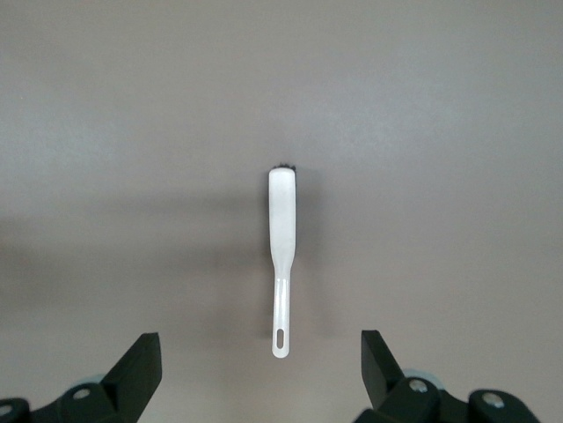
Which has the larger depth value, the point at (278,381) or the point at (514,31)?
=> The point at (278,381)
Estimate depth: the brush located at (282,221). (Unit: mm) A rough figure will do.
=> 525 millimetres
What's the length of the vector from the point at (522,253) to the brush located at (282,221) (mm)? A rough figure will do.
=> 388 millimetres
Where along the depth axis is the point at (201,252), counting from the camera (mm)? A rough figure will do.
=> 583 millimetres
What's the 3D distance the point at (514,31) to the point at (149,312) (mm)? A rough figure will do.
=> 732 millimetres
How much distance lies between the point at (201,252) and the point at (203,69), point to point (mm)? A rough figure will do.
=> 297 millimetres
Taking depth into account, what's the distance between the point at (441,300) and the point at (278,381) (mm)? A rough figure will do.
=> 316 millimetres
